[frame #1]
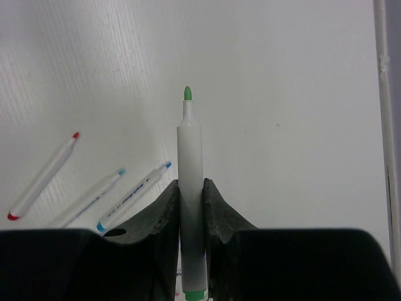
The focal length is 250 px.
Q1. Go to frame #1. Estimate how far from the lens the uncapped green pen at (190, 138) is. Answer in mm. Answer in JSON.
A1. {"result_mm": 127}

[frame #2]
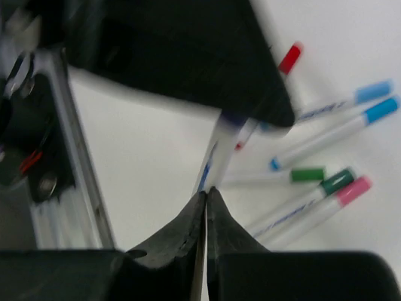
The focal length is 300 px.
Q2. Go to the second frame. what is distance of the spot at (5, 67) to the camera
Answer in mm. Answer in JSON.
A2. {"result_mm": 505}

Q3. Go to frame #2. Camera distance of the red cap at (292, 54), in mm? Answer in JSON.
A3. {"result_mm": 289}

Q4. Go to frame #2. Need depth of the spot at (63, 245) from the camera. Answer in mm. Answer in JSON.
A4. {"result_mm": 360}

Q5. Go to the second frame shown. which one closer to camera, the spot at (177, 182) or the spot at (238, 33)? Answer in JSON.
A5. {"result": "spot at (238, 33)"}

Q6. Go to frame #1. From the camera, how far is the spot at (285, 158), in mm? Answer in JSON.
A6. {"result_mm": 354}

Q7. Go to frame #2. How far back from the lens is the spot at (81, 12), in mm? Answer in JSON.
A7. {"result_mm": 89}

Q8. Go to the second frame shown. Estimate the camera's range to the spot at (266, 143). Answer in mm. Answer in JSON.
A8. {"result_mm": 282}

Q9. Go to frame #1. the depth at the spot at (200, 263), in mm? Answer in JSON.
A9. {"result_mm": 127}

